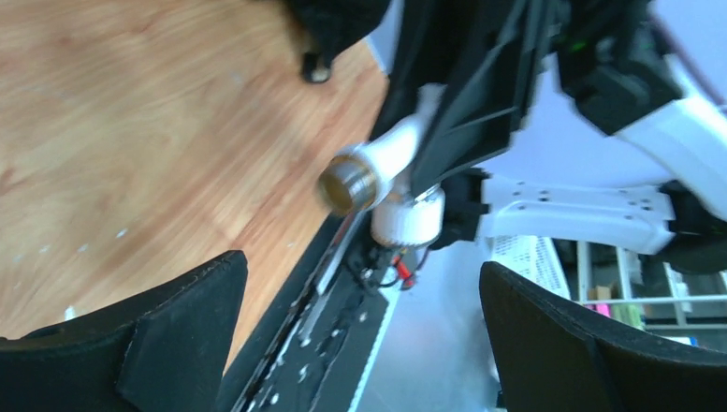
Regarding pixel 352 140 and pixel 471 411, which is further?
pixel 471 411

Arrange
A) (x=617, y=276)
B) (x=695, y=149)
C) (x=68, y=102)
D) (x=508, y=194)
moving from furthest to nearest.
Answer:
(x=617, y=276) > (x=508, y=194) > (x=695, y=149) > (x=68, y=102)

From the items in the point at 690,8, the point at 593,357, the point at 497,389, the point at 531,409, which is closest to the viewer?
the point at 593,357

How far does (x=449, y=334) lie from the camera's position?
666 millimetres

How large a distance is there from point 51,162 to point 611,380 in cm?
31.8

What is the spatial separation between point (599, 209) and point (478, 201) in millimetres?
127

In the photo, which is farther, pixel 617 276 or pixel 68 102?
pixel 617 276

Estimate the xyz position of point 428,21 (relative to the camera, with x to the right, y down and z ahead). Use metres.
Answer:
(0.034, -0.095, 0.208)

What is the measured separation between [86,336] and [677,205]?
520mm

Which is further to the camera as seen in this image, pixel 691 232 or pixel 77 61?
pixel 691 232

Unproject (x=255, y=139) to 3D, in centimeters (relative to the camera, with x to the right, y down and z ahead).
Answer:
(-10.9, -6.7, 40.8)

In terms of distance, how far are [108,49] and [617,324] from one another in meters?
0.362

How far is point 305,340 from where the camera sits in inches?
16.03

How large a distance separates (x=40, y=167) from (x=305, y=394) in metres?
0.291

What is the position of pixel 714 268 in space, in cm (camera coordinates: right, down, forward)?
(35.8, 6.4, 40.5)

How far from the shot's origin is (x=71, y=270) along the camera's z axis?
0.844 ft

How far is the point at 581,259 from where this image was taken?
4014 millimetres

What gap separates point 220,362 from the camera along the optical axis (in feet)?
0.407

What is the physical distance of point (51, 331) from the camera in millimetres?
73

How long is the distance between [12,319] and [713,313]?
4.522 m

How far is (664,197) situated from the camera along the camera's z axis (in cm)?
43.2

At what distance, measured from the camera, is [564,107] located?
2.210ft

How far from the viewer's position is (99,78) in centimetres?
29.6
